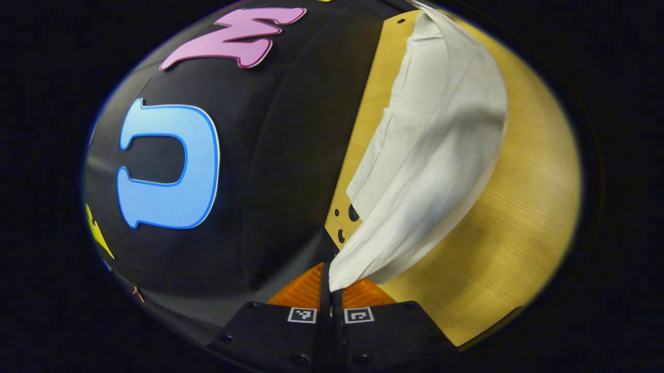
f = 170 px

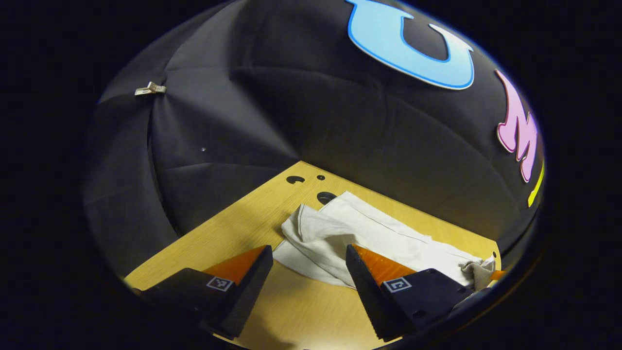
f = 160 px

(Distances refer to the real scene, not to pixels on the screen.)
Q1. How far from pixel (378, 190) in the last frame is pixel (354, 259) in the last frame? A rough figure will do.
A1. Straight line: 33 cm.

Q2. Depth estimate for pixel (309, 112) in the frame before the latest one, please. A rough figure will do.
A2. 34 cm.

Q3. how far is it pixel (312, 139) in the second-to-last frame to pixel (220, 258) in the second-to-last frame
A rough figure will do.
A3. Estimated: 45 cm.

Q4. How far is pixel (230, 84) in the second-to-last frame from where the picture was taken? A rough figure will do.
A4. That's 22 cm.

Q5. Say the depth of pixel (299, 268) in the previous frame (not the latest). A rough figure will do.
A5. I'd estimate 50 cm.

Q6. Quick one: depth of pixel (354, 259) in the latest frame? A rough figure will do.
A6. Roughly 12 cm.

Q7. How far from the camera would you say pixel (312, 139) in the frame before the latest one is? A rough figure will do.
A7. 38 cm.

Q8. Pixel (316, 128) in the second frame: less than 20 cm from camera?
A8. nope

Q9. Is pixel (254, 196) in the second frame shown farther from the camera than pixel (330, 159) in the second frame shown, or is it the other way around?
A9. I think pixel (330, 159) in the second frame shown.

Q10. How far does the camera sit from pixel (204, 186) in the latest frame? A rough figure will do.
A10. Close to 44 cm.

